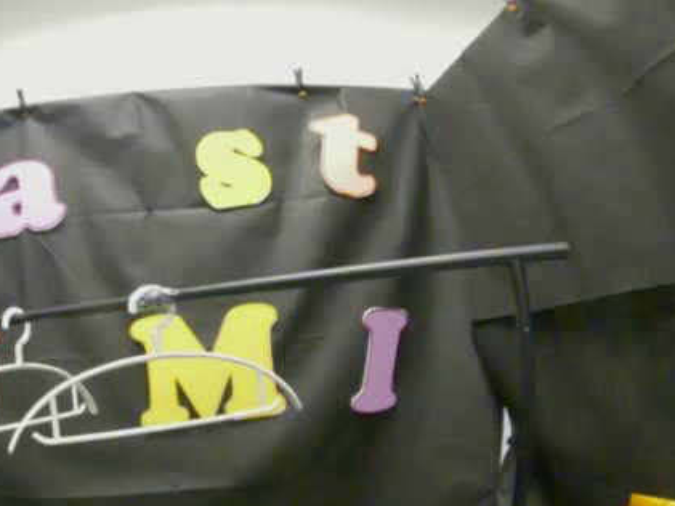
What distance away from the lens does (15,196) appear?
1016mm

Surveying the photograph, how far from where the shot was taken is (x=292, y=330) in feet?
3.71

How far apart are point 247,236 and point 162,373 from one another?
404 millimetres

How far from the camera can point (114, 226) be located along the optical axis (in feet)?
3.55

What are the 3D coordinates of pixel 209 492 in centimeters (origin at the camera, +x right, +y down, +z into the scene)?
(-24.6, 59.2, 98.6)

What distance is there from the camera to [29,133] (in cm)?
108.4

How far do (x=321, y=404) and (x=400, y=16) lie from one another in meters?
1.66

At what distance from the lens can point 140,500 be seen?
0.93 meters

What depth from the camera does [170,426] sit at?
98.2cm

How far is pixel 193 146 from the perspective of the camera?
119.9 cm

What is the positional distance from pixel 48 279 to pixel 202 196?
0.42m

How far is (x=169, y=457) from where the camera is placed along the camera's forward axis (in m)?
0.97

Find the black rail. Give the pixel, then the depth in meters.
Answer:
(254, 281), 0.540 meters

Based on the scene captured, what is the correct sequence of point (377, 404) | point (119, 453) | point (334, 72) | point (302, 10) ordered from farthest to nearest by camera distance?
point (302, 10)
point (334, 72)
point (377, 404)
point (119, 453)

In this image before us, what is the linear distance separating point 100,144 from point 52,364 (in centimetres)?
62.0

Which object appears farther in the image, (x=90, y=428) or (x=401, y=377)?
(x=401, y=377)

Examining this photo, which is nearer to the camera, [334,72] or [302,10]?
[334,72]

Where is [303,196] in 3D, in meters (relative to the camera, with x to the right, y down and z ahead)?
(-0.075, -0.151, 1.230)
